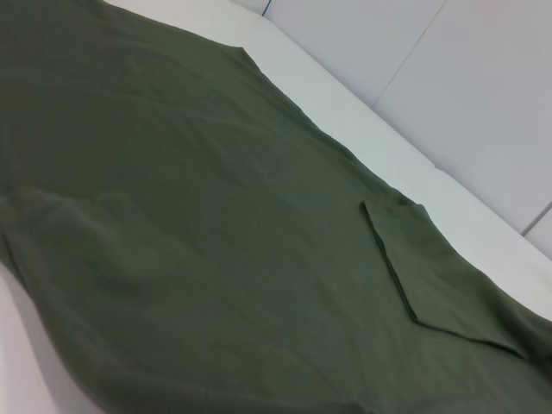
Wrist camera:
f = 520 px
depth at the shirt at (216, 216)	39 centimeters
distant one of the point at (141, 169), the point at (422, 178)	the point at (422, 178)
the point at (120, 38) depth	59 centimeters
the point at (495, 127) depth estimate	93 centimeters
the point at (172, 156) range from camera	43 centimeters
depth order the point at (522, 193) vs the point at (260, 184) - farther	the point at (522, 193)
